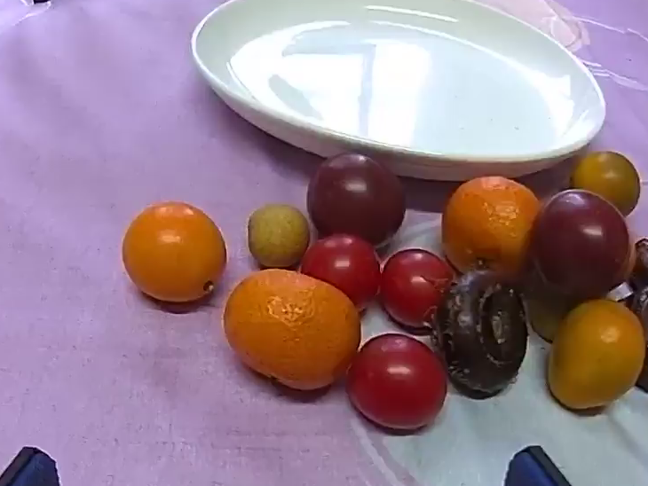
**Question:** After turning this image 90 degrees to the right, is the white plate at 438,84 in the bottom or top half?
(A) bottom
(B) top
**Answer:** A

**Question:** If a zoomed-in crop is centered on the small red tomato at 394,376 and I want it on the orange fruit at 290,328 instead, which way do I slide the crop, right or left?
(A) right
(B) left
**Answer:** B

**Question:** If the orange fruit at 290,328 and the small red tomato at 394,376 swapped places, on which side of the orange fruit at 290,328 would the small red tomato at 394,376 then be in the image, right or left?
(A) left
(B) right
**Answer:** A

